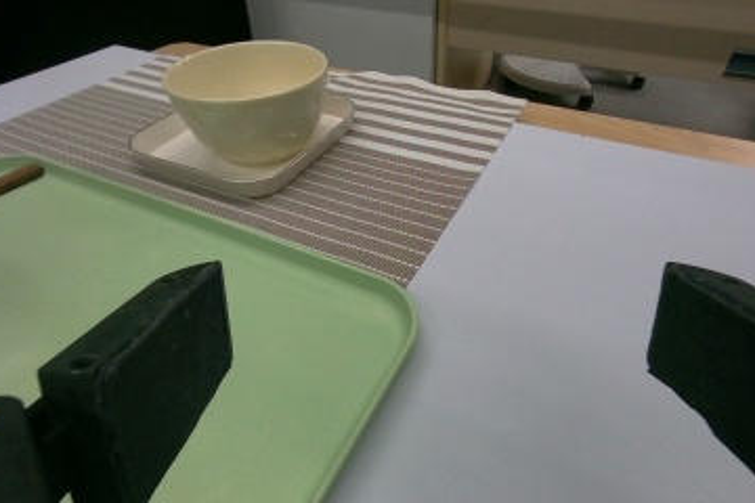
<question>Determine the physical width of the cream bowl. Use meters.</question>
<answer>0.104</answer>
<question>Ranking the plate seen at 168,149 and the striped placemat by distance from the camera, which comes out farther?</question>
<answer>plate</answer>
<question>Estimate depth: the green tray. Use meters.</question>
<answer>0.296</answer>
